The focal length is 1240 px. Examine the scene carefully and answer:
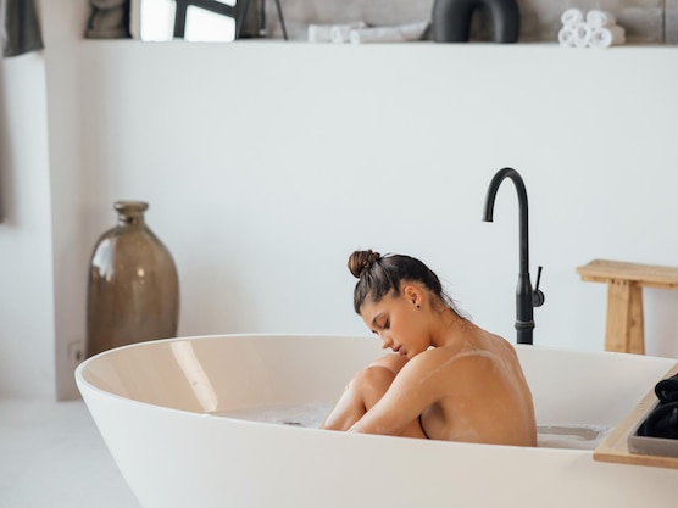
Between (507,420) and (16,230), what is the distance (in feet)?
8.56

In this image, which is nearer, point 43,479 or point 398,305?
point 398,305

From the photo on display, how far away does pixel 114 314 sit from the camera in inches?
177

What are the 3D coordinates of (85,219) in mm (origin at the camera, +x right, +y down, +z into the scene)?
(-986, -133, 4833)

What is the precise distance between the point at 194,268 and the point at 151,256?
265 mm

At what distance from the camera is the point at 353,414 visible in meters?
2.88

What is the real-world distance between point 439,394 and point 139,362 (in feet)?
3.56

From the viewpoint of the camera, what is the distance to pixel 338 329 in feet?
14.8

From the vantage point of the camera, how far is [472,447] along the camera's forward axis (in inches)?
98.5

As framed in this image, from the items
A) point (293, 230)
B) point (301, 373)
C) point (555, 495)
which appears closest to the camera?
point (555, 495)

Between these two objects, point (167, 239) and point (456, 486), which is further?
point (167, 239)

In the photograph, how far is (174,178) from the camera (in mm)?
4686

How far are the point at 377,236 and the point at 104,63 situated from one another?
1.28 meters

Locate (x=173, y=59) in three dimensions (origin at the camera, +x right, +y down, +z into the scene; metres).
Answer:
(-0.62, -0.73, 4.62)

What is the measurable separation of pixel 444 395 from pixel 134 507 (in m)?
1.38

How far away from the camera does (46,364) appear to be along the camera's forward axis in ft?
15.6

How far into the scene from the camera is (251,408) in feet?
11.7

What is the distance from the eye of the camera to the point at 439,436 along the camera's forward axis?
106 inches

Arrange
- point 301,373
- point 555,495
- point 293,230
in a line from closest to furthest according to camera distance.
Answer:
point 555,495 < point 301,373 < point 293,230

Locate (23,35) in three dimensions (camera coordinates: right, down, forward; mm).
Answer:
(-1138, -788, 4477)

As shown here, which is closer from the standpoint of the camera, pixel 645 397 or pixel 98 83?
pixel 645 397

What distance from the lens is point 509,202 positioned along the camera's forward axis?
412cm

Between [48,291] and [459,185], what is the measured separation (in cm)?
163
